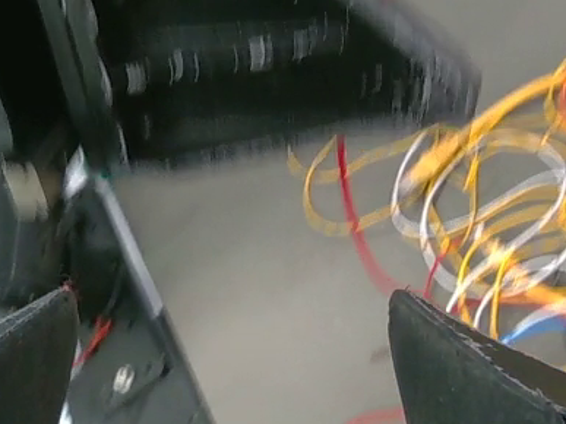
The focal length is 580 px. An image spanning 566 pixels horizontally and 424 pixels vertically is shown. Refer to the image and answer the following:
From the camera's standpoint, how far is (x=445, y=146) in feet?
1.25

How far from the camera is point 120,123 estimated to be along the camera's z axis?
12.0 centimetres

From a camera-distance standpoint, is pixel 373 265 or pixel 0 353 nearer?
pixel 0 353

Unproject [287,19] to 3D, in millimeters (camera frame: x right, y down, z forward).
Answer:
(1, -39, 116)

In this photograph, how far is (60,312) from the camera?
0.13m

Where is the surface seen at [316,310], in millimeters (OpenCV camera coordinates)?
(23, 68, 394)

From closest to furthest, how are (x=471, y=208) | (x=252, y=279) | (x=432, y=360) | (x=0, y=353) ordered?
1. (x=0, y=353)
2. (x=432, y=360)
3. (x=471, y=208)
4. (x=252, y=279)

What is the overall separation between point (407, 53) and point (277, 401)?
312 mm

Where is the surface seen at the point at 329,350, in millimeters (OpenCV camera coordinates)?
(31, 92, 382)

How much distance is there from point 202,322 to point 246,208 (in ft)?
0.31

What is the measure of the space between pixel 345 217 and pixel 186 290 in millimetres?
139

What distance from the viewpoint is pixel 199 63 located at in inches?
4.77

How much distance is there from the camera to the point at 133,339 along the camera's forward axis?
44.5 cm

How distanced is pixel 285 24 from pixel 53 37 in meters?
0.04

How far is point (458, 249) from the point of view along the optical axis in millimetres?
364

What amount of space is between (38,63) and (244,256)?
32.7cm

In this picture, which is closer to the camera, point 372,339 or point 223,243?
point 372,339

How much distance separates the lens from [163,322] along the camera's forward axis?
1.457ft

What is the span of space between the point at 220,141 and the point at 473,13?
33.8cm

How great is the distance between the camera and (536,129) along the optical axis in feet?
1.20

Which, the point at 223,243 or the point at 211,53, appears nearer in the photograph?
the point at 211,53

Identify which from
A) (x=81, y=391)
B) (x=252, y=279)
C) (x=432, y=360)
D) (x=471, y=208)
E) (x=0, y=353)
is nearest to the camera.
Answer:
(x=0, y=353)

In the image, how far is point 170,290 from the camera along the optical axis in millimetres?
452
